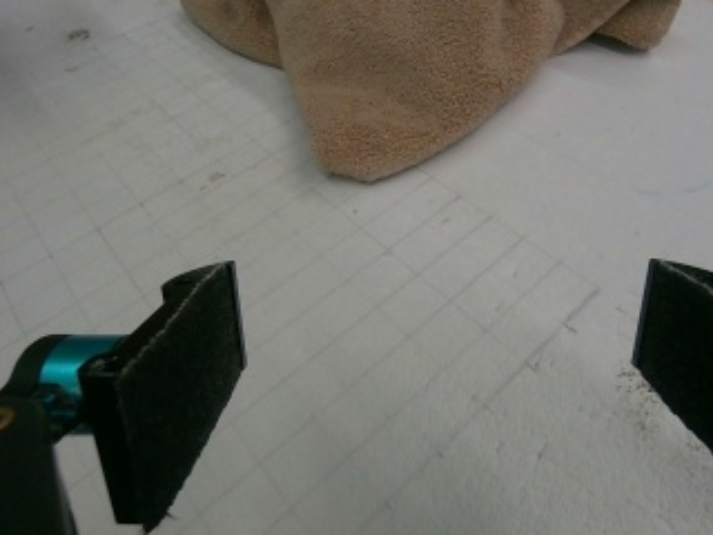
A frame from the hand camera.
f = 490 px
Input: How long would a straight line from the towel at pixel (417, 79) to point (328, 451) be, in mm? Answer in JSON.
Output: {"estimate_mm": 185}
Input: How long would a straight line from point (190, 88) to point (199, 513) be, in mm? Answer in JSON.
Output: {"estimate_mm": 265}
Input: How long would a straight line from point (375, 469) to point (301, 210) be, in mm? Answer in JSON.
Output: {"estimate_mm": 129}
Input: How long would a straight line from point (504, 464) to point (386, 139) be, in mm? Answer in JSON.
Output: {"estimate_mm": 155}
Input: Please report the distance between the lens and the towel at pixel (417, 79). Measure in mm. Answer in JSON.
Output: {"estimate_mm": 249}
